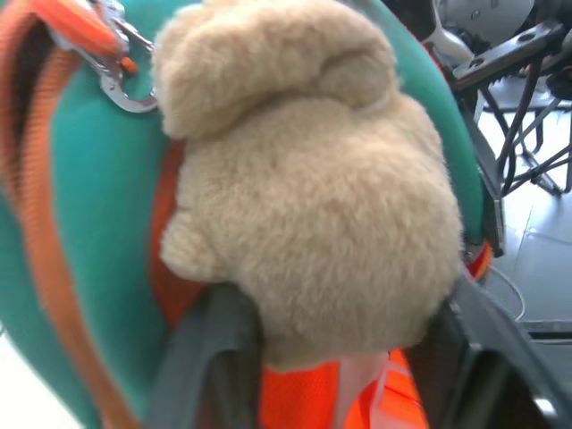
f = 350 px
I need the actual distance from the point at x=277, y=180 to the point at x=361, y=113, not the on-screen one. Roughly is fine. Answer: 0.02 m
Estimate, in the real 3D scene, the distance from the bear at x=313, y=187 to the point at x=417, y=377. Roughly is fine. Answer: 0.05 m
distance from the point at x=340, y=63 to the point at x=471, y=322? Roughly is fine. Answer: 0.05 m
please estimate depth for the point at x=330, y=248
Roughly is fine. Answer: 0.06 m
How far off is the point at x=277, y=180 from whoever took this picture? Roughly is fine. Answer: 0.07 m
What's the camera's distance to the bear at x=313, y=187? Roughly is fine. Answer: 0.06 m
